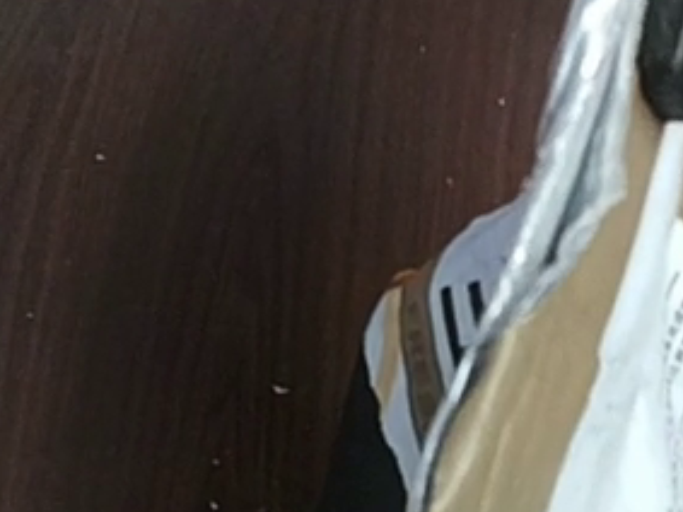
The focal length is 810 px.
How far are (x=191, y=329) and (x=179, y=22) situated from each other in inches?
8.85

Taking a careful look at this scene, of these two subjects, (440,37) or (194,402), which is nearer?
(194,402)

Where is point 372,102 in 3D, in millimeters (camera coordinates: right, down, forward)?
(17, -91, 476)

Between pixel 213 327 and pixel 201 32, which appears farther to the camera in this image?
pixel 201 32

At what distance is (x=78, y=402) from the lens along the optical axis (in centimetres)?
42.1

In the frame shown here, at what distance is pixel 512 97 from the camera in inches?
18.23

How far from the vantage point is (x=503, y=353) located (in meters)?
0.087

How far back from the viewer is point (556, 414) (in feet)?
0.321

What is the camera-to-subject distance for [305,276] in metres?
0.432

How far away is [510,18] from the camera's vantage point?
49.1cm

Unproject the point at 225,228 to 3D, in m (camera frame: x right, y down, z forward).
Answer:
(-0.065, -0.016, 0.453)

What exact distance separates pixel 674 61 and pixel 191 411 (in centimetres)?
34.7

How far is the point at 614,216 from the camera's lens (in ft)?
0.326

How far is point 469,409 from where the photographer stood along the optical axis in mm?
85

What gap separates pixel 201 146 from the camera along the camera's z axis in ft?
1.581

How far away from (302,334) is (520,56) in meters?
0.213

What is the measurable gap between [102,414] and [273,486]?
0.104 meters

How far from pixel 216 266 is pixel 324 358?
83mm

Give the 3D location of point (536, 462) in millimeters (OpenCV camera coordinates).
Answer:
(24, 26, 97)

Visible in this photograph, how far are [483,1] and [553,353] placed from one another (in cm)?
44.7

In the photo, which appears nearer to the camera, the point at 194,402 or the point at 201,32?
the point at 194,402

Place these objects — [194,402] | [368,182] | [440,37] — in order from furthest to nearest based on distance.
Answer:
[440,37]
[368,182]
[194,402]

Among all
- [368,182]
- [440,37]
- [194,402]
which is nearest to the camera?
[194,402]
